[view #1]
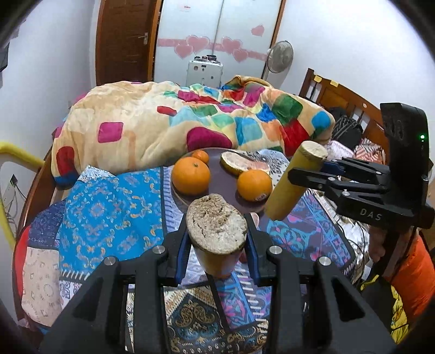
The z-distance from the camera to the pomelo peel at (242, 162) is 35 centimeters.
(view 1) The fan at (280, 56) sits 136 centimeters from the camera.
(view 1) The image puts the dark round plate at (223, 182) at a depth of 33 centimeters.
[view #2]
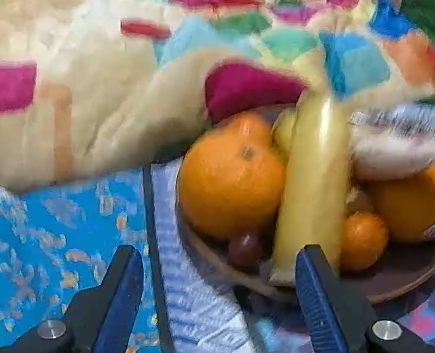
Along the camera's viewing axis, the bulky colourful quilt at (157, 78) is 45 centimeters out.
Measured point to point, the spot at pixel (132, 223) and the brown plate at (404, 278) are 18 centimeters apart.
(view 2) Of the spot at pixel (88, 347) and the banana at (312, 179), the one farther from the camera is the banana at (312, 179).
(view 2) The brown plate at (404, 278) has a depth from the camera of 20 centimeters.
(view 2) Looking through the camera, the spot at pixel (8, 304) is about 20 centimeters away.
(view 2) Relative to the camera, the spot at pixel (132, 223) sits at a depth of 26 centimeters.
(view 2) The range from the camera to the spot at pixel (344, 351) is 7 centimeters.
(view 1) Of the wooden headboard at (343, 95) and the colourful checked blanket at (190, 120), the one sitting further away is the wooden headboard.
